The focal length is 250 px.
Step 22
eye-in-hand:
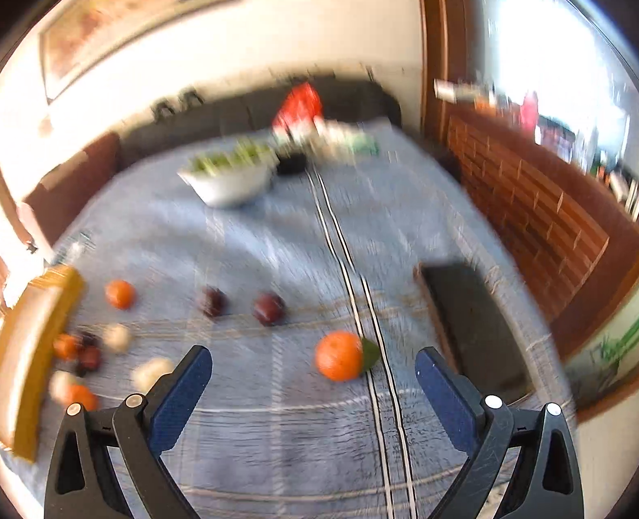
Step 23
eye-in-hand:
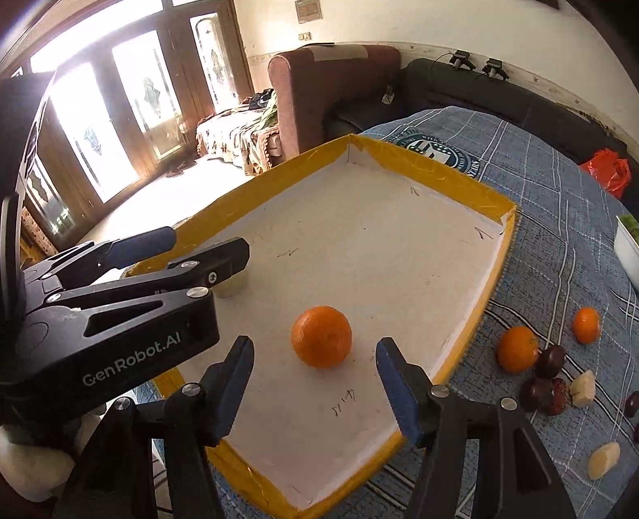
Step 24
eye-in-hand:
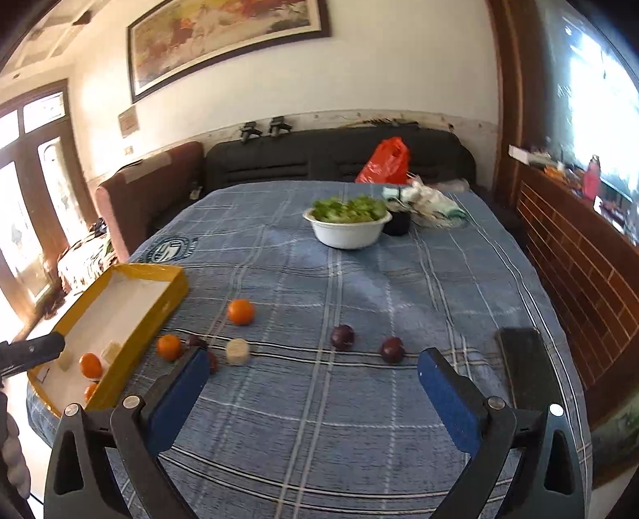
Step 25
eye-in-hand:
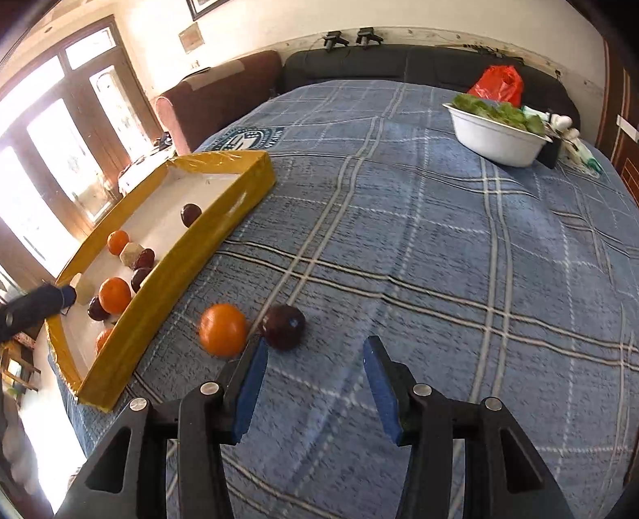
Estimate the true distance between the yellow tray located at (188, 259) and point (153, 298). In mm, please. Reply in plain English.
Close to 46 mm.
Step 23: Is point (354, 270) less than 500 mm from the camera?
yes
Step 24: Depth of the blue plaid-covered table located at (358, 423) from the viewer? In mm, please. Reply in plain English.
Roughly 197 mm.
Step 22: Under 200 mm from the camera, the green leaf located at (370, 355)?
yes
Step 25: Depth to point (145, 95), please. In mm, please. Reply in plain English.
2094 mm or so.
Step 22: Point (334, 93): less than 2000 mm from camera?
yes
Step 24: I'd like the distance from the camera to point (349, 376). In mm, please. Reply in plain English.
Point (349, 376) sits about 243 mm away.
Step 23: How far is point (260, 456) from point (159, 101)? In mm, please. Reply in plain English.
~3150 mm
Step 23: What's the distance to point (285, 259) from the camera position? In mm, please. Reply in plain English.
It's roughly 220 mm from the lens.
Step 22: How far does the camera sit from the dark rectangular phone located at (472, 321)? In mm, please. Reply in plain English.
184 mm from the camera.
